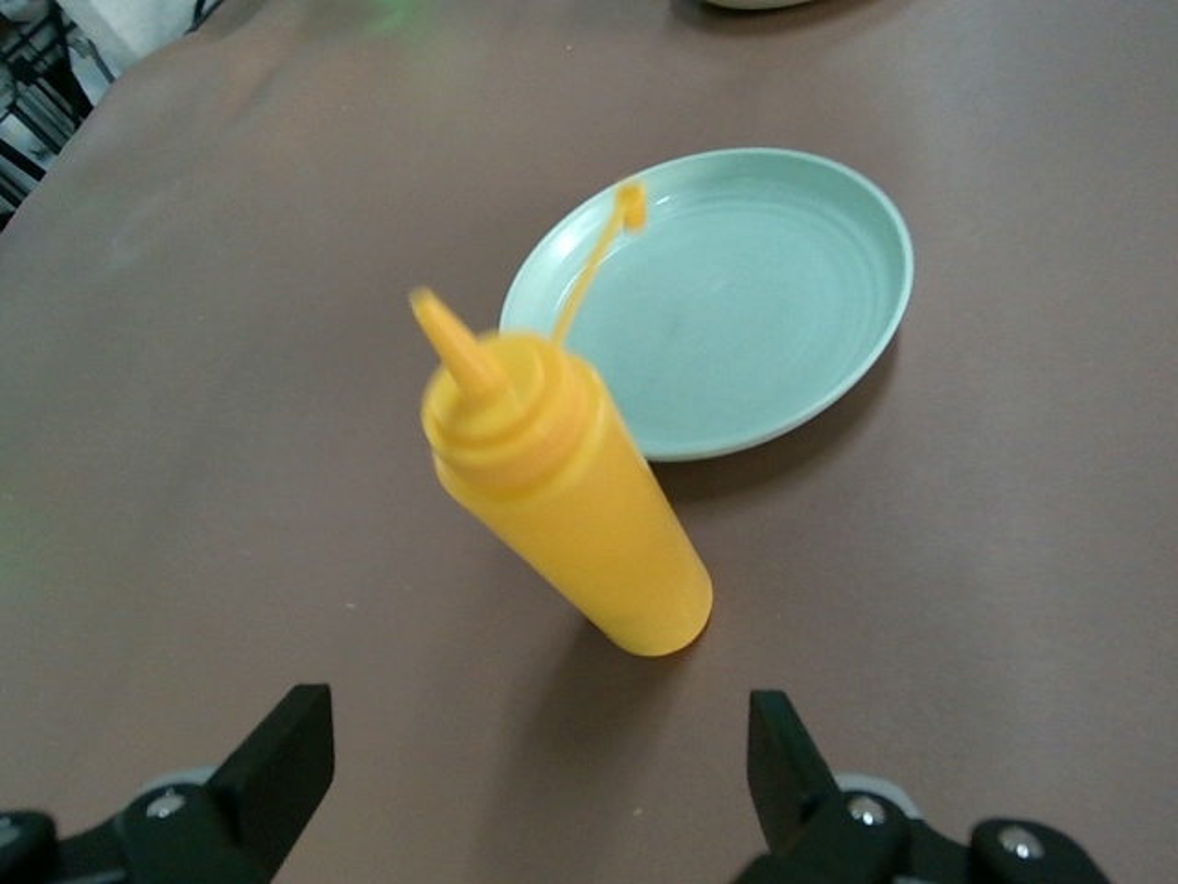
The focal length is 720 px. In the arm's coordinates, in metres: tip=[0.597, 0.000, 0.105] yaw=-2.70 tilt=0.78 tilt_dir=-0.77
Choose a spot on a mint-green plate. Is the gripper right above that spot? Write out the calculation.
Mint-green plate: at (729, 321)
Going straight down, the gripper lands at: (661, 777)
Gap right in the picture ≈ 0.047 m
Gap up in the picture ≈ 0.200 m
Picture right, in the arm's axes = (cos(yaw), sin(yaw)) = (cos(-2.70), sin(-2.70)) = (-0.904, -0.427)
Picture up, in the arm's axes = (-sin(yaw), cos(yaw)) = (0.427, -0.904)
Move = gap right * picture right + gap up * picture up = 0.047 * (-0.904, -0.427) + 0.200 * (0.427, -0.904) = (0.043, -0.201) m
Target = tip + move = (0.597, 0.000) + (0.043, -0.201) = (0.640, -0.201) m
Distance to move = sqrt(0.043^2 + (-0.201)^2) = 0.206 m
Lined up (within 0.02 m)? 0.206 >= 0.02, so no
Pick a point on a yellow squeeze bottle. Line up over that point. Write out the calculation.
Yellow squeeze bottle: at (538, 455)
Going straight down, the gripper lands at: (661, 777)
Gap right in the picture ≈ 0.010 m (measured in the arm's xy plane; from this camera angle, the point appears left of the landing spot)
Gap up in the picture ≈ 0.046 m
Picture right, in the arm's axes = (cos(yaw), sin(yaw)) = (cos(-2.70), sin(-2.70)) = (-0.904, -0.427)
Picture up, in the arm's axes = (-sin(yaw), cos(yaw)) = (0.427, -0.904)
Move = gap right * picture right + gap up * picture up = 0.010 * (-0.904, -0.427) + 0.046 * (0.427, -0.904) = (0.011, -0.046) m
Target = tip + move = (0.597, 0.000) + (0.011, -0.046) = (0.608, -0.046) m
Distance to move = sqrt(0.011^2 + (-0.046)^2) = 0.047 m
Lined up before moving (within 0.02 m)? 0.047 >= 0.02, so no
